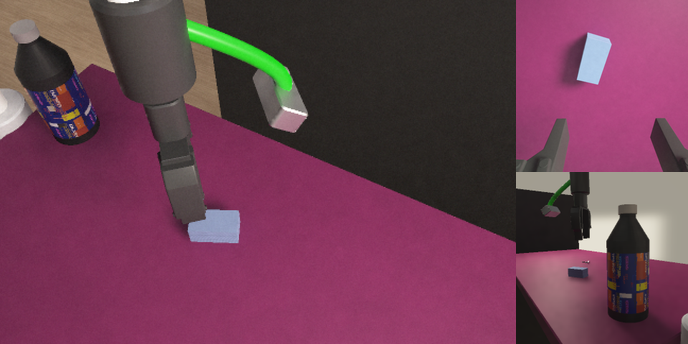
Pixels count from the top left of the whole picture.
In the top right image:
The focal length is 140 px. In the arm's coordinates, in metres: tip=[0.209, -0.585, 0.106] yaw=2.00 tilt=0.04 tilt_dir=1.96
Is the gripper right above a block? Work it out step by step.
Block: pixel (593, 58)
Where the gripper would land: (601, 66)
Offset right in the picture ≈ -0.011 m
Offset up in the picture ≈ 0.024 m
Picture right, in the arm's axes = (cos(yaw), sin(yaw)) = (cos(2.00), sin(2.00)) = (-0.416, 0.909)
Picture up, in the arm's axes = (-sin(yaw), cos(yaw)) = (-0.909, -0.416)
Move = offset right * picture right + offset up * picture up = -0.011 * (-0.416, 0.909) + 0.024 * (-0.909, -0.416) = (-0.017, -0.020) m
Target = tip + move = (0.209, -0.585) + (-0.017, -0.020) = (0.192, -0.605) m
Length of the move = sqrt((-0.017)^2 + (-0.020)^2) = 0.026 m
Lined up (within 0.02 m)? 0.026 >= 0.02, so no
